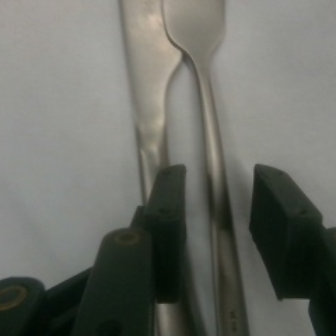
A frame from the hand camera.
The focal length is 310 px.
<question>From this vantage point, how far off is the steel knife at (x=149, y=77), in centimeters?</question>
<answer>11.8 centimeters</answer>
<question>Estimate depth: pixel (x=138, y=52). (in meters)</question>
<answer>0.118 meters</answer>
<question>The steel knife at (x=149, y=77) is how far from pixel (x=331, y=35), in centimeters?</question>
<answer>7.2 centimeters</answer>
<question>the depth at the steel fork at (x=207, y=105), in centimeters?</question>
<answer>11.6 centimeters</answer>
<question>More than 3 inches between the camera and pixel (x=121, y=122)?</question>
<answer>yep</answer>
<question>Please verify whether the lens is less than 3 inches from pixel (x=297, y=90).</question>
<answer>nope</answer>
